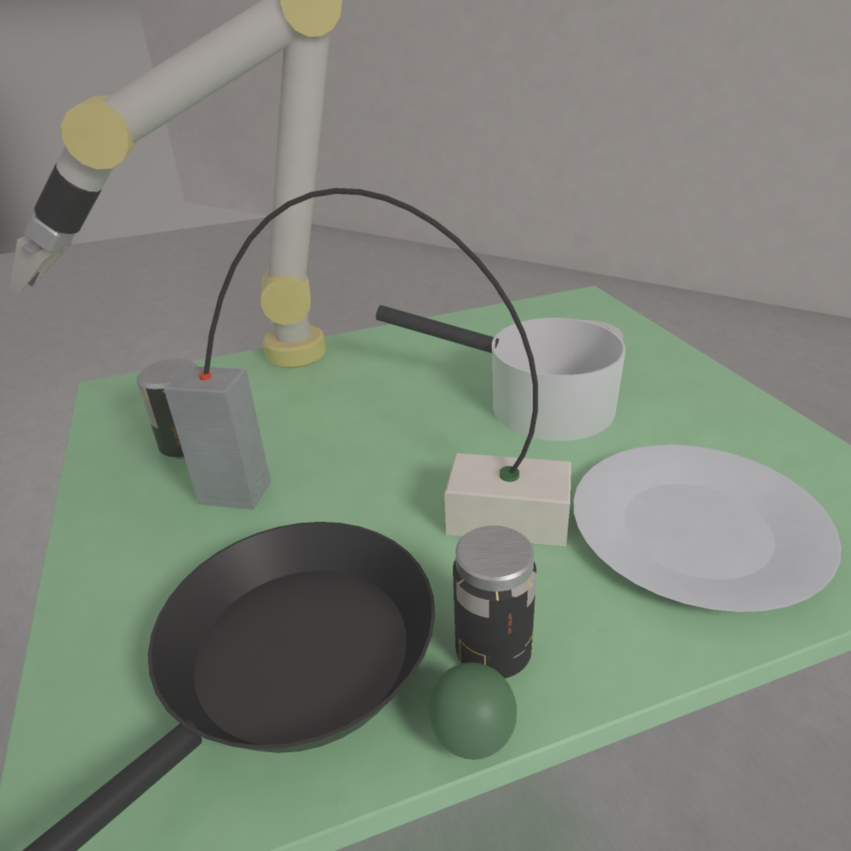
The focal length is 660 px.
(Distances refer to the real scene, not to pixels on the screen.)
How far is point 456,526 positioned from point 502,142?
3.339m

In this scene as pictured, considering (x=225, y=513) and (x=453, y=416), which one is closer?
(x=225, y=513)

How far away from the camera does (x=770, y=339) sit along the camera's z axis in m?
2.872

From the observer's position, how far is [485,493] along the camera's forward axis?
66.8 cm

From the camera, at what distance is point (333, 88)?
13.293 feet

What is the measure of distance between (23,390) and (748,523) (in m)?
2.949

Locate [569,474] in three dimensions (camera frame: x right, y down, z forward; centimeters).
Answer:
(14.9, 5.1, 68.8)

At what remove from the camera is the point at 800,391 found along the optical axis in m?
2.504

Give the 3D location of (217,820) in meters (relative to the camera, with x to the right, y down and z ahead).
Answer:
(-0.148, 0.280, 0.471)

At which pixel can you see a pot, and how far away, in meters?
(553, 354), 0.957 meters

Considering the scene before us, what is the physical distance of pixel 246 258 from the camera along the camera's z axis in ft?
13.545

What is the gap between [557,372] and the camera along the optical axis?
97.0cm

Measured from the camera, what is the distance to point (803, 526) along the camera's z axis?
0.673 m

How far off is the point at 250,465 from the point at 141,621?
19.4cm

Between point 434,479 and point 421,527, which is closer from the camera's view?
point 421,527

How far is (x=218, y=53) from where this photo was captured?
0.804 meters

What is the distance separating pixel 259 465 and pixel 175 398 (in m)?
0.125

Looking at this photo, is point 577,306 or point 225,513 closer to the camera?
point 225,513

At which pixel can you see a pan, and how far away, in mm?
(273,653), 585 mm
